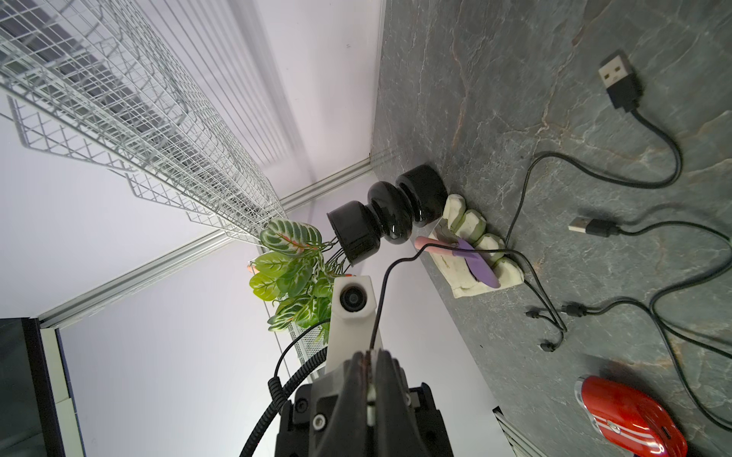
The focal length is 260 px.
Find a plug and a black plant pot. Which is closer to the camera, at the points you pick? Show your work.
Plug: at (618, 77), depth ≈ 15.0 cm
Black plant pot: at (408, 203), depth ≈ 40.2 cm
Compare the depths: 15.0 < 40.2
Answer: plug
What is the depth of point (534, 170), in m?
0.23
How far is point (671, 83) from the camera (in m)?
0.13
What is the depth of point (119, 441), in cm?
64.5
